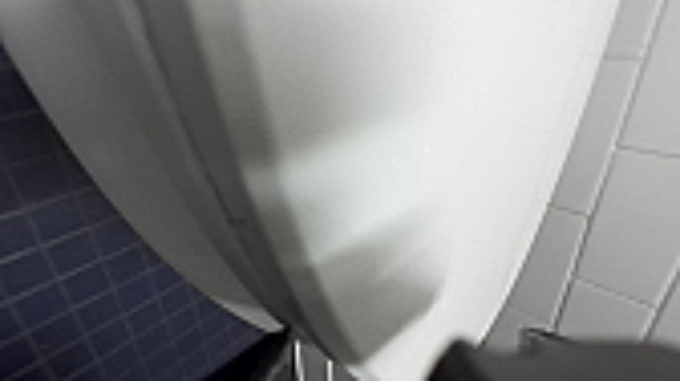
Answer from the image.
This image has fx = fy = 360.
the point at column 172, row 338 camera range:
24.2in
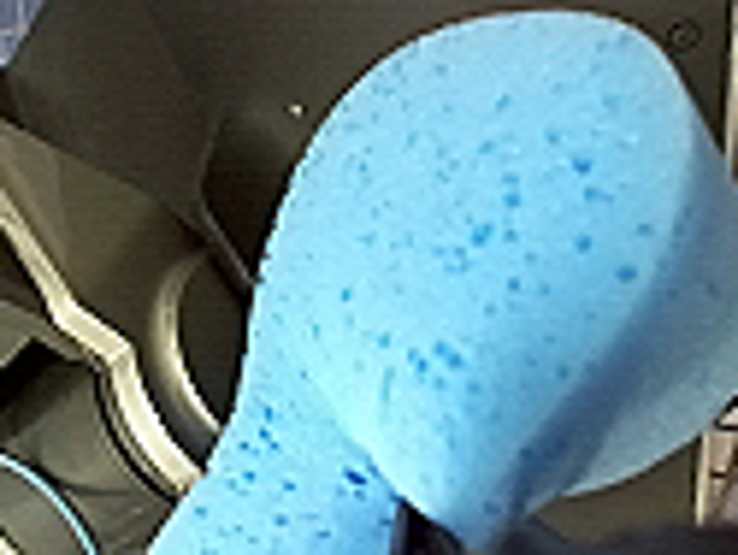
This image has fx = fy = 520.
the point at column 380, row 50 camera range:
8.6in
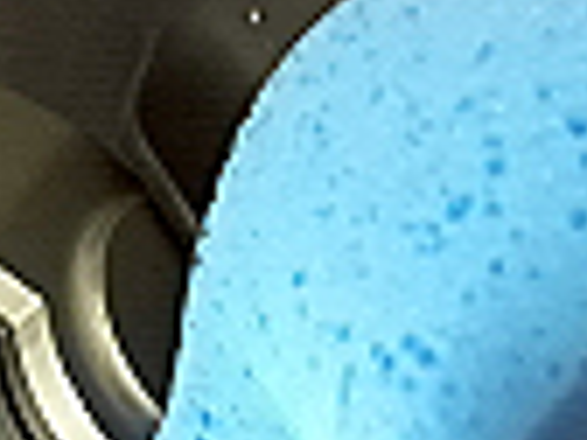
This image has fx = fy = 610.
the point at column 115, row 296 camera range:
7.2in
